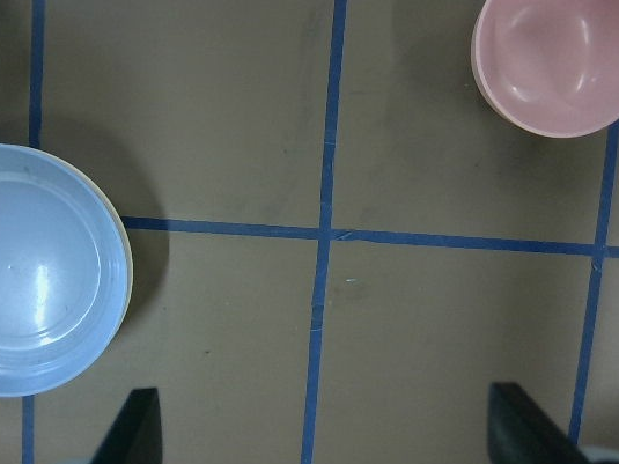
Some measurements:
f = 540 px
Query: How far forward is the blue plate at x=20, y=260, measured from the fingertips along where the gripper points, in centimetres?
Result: The blue plate at x=20, y=260 is 29.1 cm ahead.
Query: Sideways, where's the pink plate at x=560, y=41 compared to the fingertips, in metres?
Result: I'd say 0.215 m to the right.
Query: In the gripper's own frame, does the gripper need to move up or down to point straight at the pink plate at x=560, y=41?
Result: It's up.
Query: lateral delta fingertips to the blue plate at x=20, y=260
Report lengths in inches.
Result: Maybe 9.2 in to the left.
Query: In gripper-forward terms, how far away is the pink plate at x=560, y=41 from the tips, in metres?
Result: That'd be 0.290 m.
